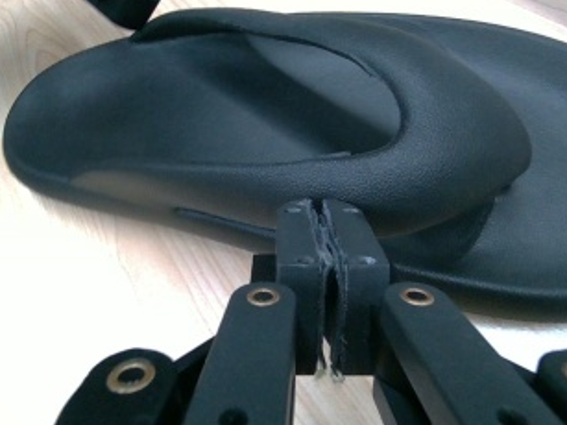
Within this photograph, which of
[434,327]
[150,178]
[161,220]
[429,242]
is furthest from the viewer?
[161,220]

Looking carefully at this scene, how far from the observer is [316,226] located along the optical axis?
0.314 ft

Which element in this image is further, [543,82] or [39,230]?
[39,230]

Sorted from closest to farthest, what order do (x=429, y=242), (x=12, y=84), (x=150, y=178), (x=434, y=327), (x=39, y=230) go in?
(x=434, y=327) → (x=429, y=242) → (x=150, y=178) → (x=39, y=230) → (x=12, y=84)

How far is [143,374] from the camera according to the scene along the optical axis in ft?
0.20

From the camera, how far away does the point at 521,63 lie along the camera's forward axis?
0.16 meters

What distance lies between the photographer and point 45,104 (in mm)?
206

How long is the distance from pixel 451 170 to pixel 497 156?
0.064 feet

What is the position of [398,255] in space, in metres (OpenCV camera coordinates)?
(0.038, 0.014, 0.132)

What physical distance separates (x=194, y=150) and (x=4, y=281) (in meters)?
0.12

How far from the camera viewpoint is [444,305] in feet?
0.23

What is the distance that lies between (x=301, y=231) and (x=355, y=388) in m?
0.08

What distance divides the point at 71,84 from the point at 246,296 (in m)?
0.19

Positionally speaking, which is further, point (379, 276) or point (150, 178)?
point (150, 178)

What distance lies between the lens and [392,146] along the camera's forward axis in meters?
0.10

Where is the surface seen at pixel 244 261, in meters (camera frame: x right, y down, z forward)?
(-0.016, 0.020, 0.166)

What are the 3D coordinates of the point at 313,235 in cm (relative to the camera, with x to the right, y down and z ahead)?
(0.7, 0.5, 8.9)

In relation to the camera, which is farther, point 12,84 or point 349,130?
point 12,84

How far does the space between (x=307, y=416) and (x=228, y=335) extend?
0.303 ft

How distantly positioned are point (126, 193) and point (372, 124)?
0.10m

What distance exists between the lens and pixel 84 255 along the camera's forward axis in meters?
0.19

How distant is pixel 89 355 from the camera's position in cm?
17.0

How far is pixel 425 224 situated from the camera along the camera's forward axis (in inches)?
4.22
